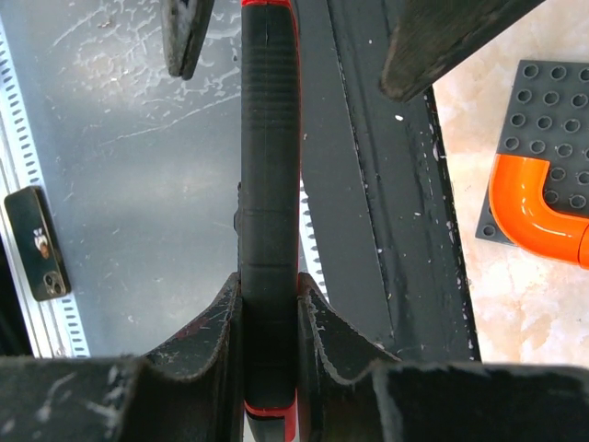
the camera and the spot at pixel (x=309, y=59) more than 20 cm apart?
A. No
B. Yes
B.
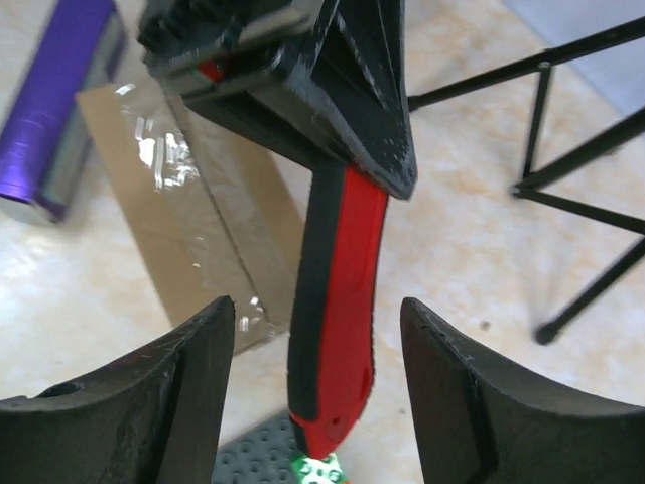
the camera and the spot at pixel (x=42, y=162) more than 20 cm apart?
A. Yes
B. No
A.
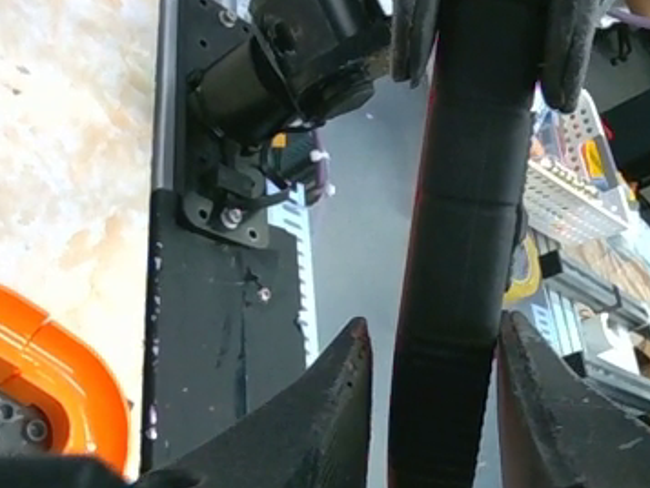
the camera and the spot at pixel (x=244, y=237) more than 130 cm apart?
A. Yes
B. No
B.
